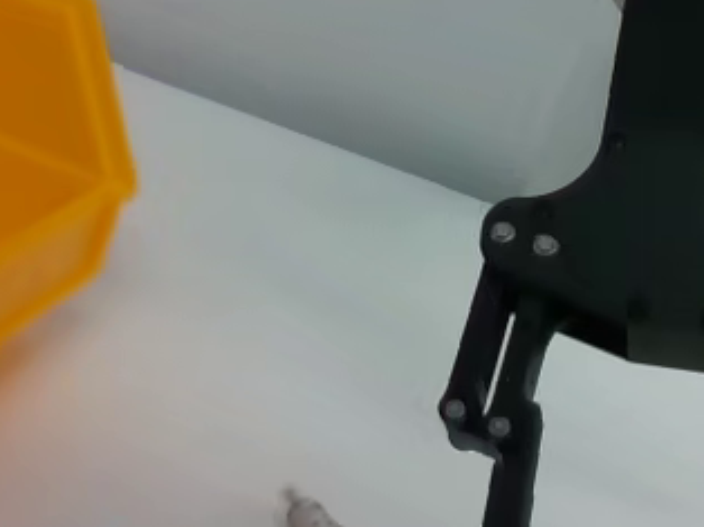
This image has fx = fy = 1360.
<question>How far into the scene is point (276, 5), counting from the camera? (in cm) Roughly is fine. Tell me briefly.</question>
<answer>I'd say 83 centimetres.</answer>
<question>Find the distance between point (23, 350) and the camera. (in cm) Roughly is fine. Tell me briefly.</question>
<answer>That's 49 centimetres.</answer>
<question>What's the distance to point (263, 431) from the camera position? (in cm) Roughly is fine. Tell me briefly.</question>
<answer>Looks like 49 centimetres.</answer>
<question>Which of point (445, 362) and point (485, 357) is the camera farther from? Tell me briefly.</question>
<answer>I'd go with point (445, 362).</answer>
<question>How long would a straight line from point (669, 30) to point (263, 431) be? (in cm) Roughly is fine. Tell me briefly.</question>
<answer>Best guess: 23 centimetres.</answer>
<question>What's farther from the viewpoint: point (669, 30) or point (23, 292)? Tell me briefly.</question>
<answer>It would be point (23, 292).</answer>
